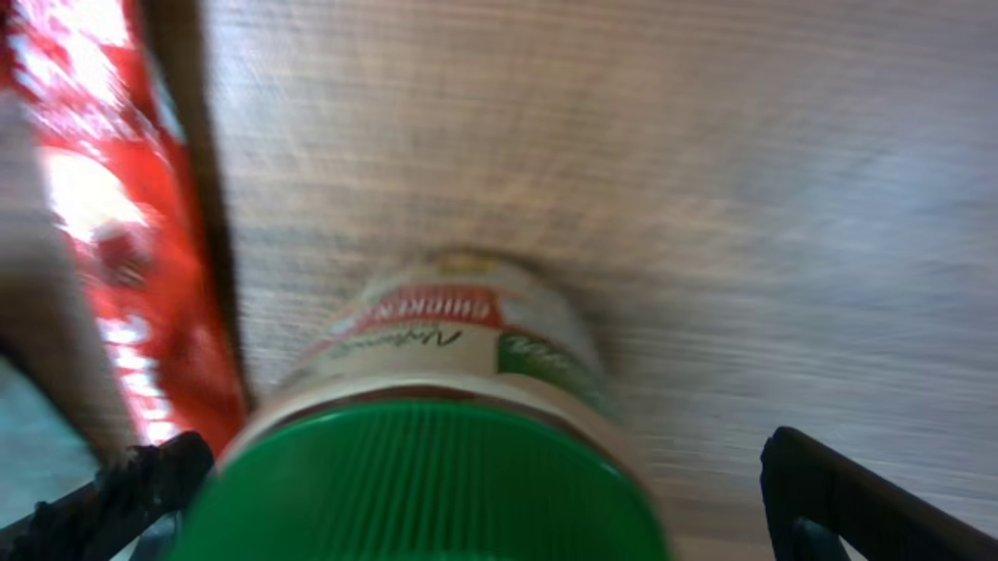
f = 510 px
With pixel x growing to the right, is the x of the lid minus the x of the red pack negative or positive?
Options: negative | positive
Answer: positive
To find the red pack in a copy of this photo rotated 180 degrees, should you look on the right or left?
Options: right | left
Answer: right
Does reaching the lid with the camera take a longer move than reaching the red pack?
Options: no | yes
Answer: no
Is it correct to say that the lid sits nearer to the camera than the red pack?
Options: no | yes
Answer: yes
